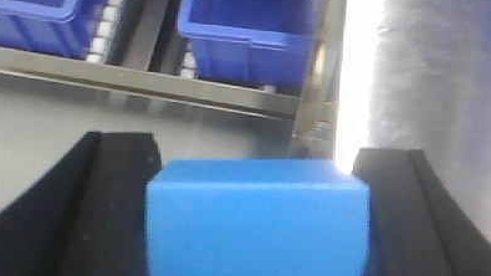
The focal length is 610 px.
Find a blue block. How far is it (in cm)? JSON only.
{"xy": [259, 241], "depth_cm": 9.1}
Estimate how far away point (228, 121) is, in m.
1.182
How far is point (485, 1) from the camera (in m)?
0.396
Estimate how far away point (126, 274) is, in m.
0.081
